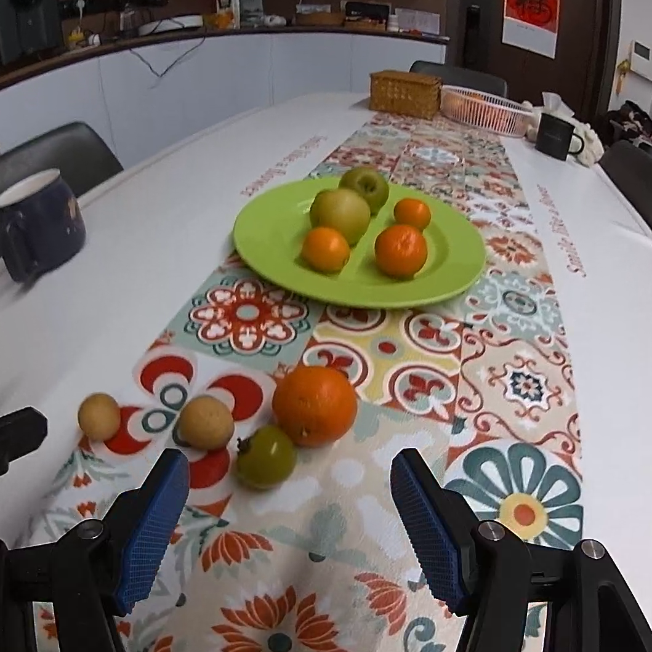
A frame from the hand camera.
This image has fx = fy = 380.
**which is nearer, the small green fruit near (266, 456) or the dark blue mug near (39, 230)**
the small green fruit

**When you look at this photo, can you tell me which of the two, the pink basket near (485, 107) or the green plate near (460, 273), is positioned farther away from the camera that took it?**
the pink basket

**Jaw opening for the small green fruit near (266, 456)?**
0.032 meters

**Compute the depth of the black mug near (556, 138) in camera coordinates.**
0.586 meters

